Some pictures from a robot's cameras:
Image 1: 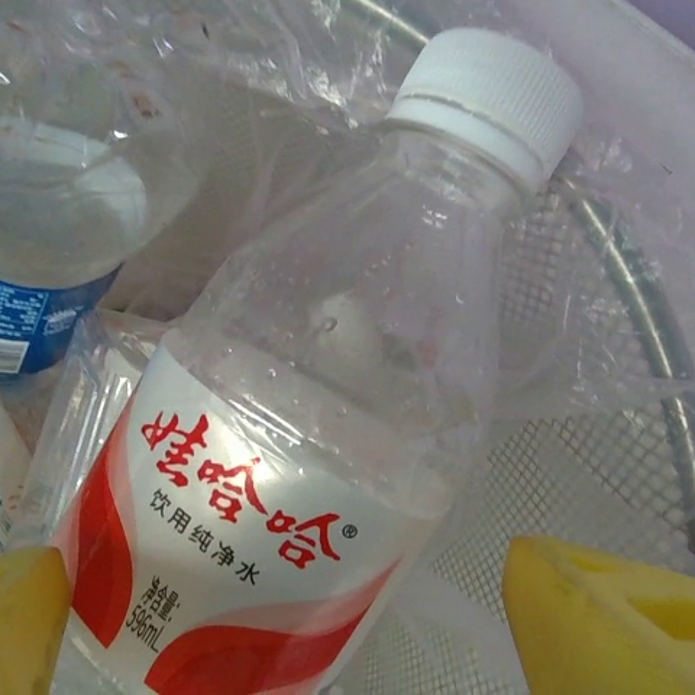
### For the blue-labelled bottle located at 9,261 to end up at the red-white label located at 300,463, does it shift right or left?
right

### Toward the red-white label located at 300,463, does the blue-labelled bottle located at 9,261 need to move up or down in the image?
down

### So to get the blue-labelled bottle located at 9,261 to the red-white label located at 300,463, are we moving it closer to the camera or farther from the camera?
closer

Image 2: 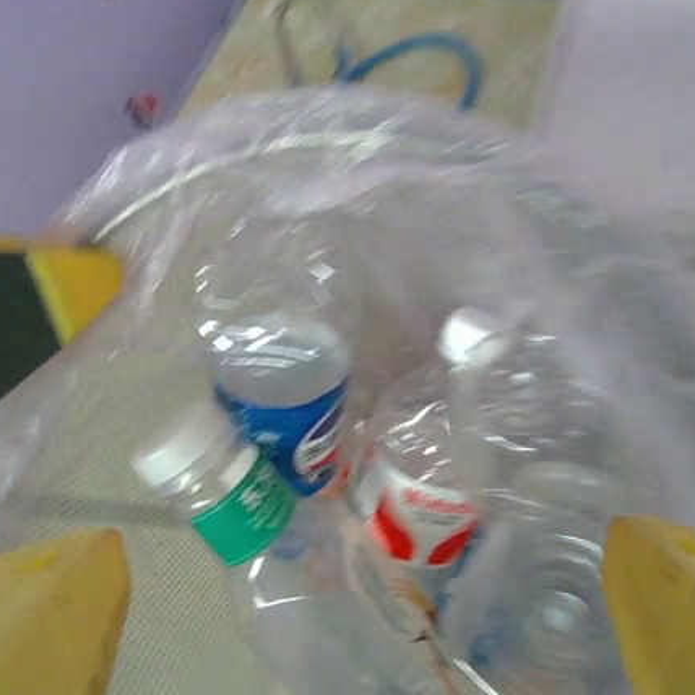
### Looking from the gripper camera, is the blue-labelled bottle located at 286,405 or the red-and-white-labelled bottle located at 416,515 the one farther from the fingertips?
red-and-white-labelled bottle

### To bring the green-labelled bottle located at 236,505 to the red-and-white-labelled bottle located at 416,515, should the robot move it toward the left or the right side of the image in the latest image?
right

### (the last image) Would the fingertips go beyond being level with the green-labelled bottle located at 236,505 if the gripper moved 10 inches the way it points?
Yes.

